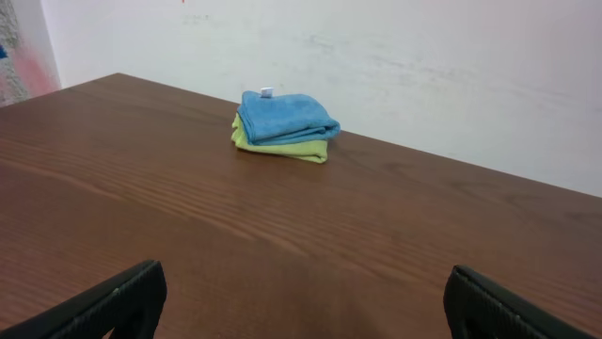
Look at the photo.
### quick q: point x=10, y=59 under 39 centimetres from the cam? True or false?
False

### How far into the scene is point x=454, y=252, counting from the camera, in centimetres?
37.4 centimetres

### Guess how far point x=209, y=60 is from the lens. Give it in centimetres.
66.2 centimetres

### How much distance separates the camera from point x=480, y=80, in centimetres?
56.2 centimetres

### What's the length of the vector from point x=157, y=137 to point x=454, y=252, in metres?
0.456 metres

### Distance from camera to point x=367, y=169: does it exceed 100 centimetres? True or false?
False

